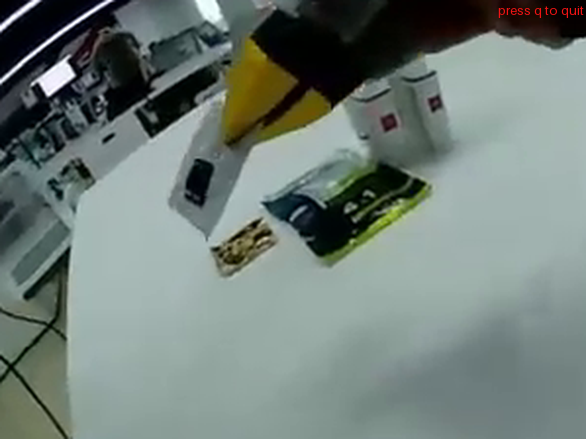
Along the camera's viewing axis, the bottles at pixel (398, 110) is 36.9 cm out.
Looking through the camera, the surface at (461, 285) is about 25.6 cm away.
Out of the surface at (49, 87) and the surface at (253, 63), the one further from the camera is the surface at (49, 87).
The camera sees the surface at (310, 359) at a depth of 26.4 cm.
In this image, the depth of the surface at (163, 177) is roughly 74.1 cm.
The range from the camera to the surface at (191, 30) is 378.8 cm.
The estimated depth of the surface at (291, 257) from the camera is 36.4 cm.
